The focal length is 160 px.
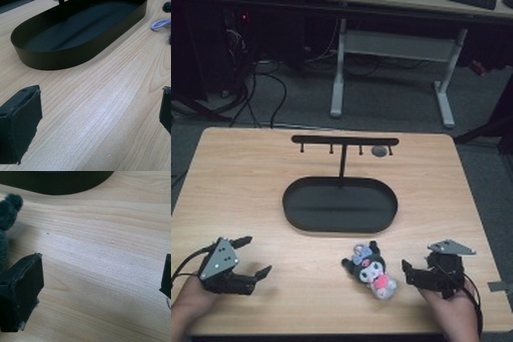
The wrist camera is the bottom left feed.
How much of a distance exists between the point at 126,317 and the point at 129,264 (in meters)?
0.046

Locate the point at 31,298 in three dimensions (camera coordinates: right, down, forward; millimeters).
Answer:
(-28, 22, 81)

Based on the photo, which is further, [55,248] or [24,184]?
[24,184]

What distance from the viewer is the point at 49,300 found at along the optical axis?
131 mm

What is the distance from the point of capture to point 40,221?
0.167 m

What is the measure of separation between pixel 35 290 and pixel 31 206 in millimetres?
124

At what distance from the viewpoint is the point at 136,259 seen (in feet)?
0.466

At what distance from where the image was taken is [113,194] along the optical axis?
0.178 meters

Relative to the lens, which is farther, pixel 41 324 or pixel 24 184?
pixel 24 184

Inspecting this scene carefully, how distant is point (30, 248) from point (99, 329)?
9.7 cm

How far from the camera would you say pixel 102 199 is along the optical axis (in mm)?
176

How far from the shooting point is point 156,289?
0.424 ft

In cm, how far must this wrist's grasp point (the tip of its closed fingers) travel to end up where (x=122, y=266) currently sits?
3.5

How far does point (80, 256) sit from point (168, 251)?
83 mm

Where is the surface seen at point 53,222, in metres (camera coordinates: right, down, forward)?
(-0.034, -0.036, 0.166)

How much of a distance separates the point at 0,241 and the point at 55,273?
0.051 m

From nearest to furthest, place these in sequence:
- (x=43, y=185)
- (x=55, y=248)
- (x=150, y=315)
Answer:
(x=150, y=315)
(x=55, y=248)
(x=43, y=185)

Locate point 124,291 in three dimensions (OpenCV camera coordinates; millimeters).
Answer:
(34, 29, 130)

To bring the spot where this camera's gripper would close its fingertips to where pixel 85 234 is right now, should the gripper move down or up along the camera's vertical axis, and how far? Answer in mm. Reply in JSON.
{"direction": "up", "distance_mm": 28}

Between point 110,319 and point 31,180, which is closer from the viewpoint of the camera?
point 110,319

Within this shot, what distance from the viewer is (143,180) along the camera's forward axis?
18.6 cm

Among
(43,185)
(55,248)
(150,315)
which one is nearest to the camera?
(150,315)

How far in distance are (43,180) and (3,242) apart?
0.086 metres

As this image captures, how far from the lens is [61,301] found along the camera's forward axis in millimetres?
130

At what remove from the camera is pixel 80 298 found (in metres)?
0.130

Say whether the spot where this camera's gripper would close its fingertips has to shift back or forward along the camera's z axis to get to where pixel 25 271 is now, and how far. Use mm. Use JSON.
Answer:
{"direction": "back", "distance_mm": 37}

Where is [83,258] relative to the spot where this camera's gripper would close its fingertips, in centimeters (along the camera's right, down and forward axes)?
(-1.3, -0.5, 3.3)
